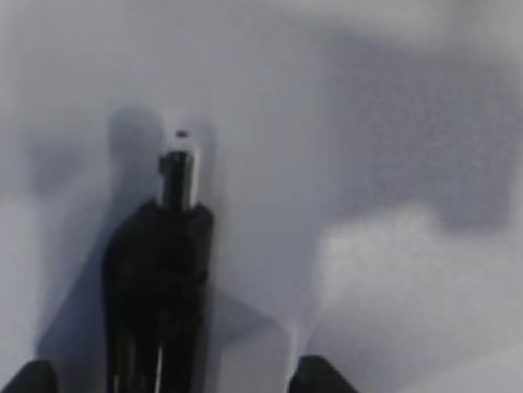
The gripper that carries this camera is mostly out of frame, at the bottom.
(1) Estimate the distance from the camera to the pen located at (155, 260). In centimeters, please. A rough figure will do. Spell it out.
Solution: ten centimetres
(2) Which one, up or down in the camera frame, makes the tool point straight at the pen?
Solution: up
